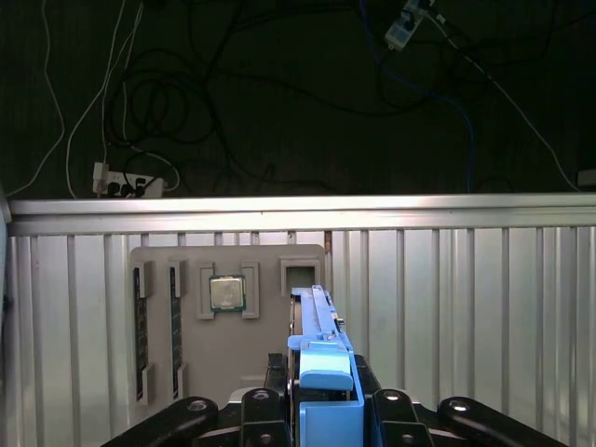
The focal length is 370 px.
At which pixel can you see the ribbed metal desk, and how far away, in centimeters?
(466, 306), 41.3 centimeters

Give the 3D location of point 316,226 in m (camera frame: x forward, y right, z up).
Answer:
(0.405, 0.020, 0.002)

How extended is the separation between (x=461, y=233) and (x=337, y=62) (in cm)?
99.8

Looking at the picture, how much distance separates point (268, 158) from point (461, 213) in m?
0.901

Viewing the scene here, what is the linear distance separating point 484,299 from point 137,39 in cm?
130.9

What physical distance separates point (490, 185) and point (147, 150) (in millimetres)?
1178

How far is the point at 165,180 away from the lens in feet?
4.034

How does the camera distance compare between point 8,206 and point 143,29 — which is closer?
point 8,206

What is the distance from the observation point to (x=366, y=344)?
41.0 cm

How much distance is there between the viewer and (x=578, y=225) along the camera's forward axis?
415mm

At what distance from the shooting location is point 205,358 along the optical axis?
15.48 inches

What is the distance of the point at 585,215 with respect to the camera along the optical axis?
0.414m

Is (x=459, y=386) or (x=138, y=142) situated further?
(x=138, y=142)

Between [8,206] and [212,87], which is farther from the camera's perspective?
[212,87]

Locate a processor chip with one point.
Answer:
(226, 293)

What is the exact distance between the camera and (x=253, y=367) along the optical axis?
1.296ft

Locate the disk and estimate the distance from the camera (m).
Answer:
[321,358], 0.129 m

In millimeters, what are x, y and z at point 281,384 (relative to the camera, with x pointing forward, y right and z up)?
(122, -5, -52)

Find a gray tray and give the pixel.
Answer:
(263, 353)

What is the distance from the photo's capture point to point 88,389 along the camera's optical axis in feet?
1.316

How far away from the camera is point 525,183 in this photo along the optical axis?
1276mm
